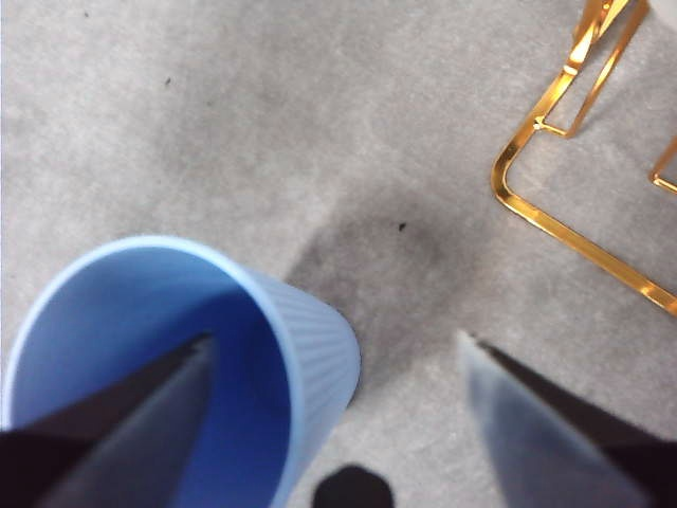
Does dragging the cup seen at <160, 319> leftward take it away from the middle of the image? Yes
Would the cup seen at <160, 319> mostly fit inside a crop of the image's right half? No
Which way should the camera turn, right or left, for the rack seen at <561, 227> to still be visible after whatever is at the centre of the current view has left the frame? Right
If you cut the photo in half but wanted to keep the part of the rack seen at <561, 227>, which half would you throw away, right or left? Left
